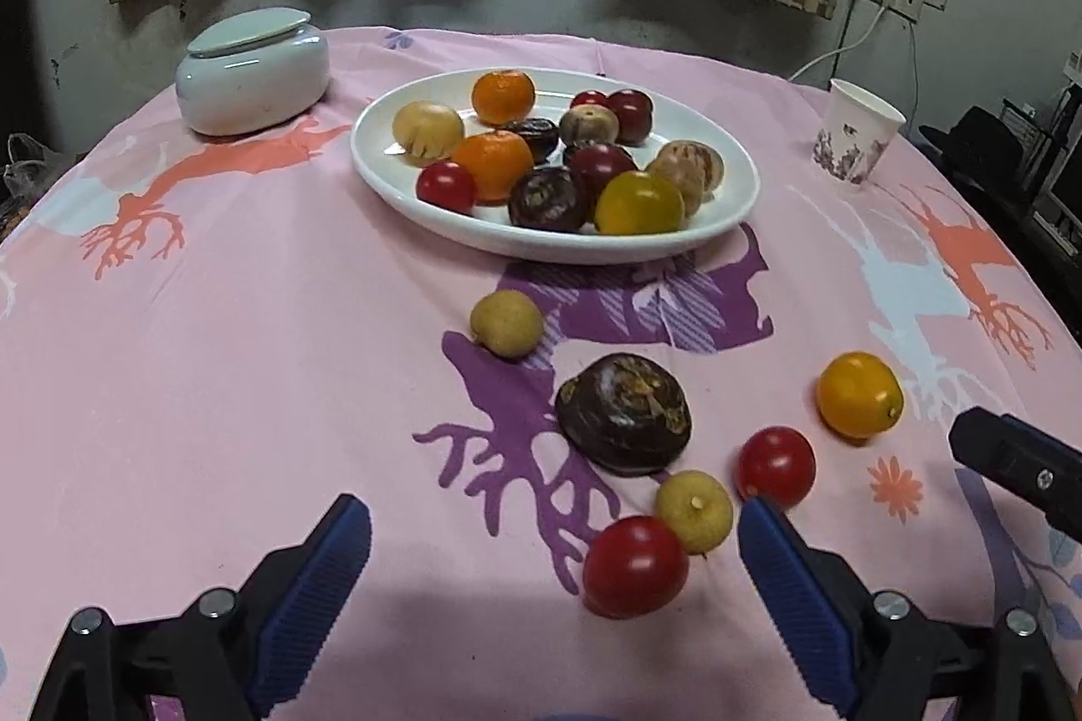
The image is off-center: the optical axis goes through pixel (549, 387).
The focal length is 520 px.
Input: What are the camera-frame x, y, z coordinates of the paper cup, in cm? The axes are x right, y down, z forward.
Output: (24.6, -17.8, 33.6)
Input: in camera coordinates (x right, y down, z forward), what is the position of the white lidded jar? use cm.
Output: (-22.4, -21.3, 29.1)
